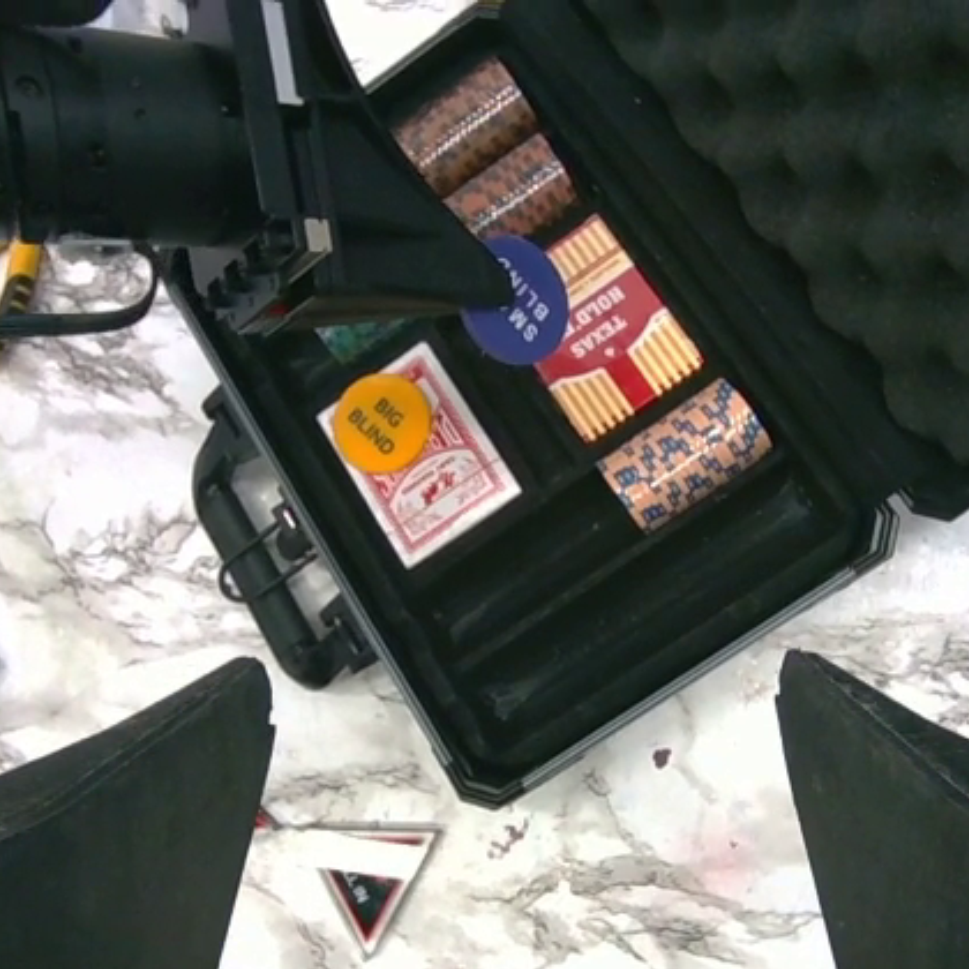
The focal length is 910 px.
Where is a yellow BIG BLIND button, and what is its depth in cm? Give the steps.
Pixel: (370, 421)
Edge pixels: (337, 446), (428, 401)
Size in pixels = √((428 - 337)² + (446 - 401)²) = 102 px
Real size ≈ 4.9 cm
Depth = focal length · real size / size in pixels = 910 · 4.9 / 102 = 43.7 cm
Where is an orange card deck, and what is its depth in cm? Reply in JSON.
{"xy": [614, 340], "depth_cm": 41.7}
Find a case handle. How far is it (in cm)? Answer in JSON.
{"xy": [254, 566], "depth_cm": 44.6}
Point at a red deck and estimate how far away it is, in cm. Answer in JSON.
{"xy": [432, 469], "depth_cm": 42.7}
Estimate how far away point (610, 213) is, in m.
0.421
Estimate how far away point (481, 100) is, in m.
0.424
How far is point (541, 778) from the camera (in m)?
0.380
